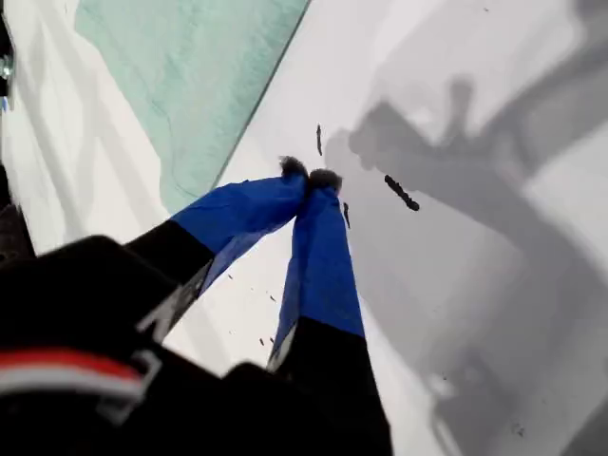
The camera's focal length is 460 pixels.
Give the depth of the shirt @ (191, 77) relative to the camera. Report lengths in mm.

~252mm

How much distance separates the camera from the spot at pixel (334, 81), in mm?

~184mm

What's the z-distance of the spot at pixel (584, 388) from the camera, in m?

~0.14m

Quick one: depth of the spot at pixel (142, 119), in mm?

~308mm

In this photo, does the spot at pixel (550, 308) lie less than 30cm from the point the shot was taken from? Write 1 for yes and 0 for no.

1

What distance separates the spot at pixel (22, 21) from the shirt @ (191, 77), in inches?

~12in

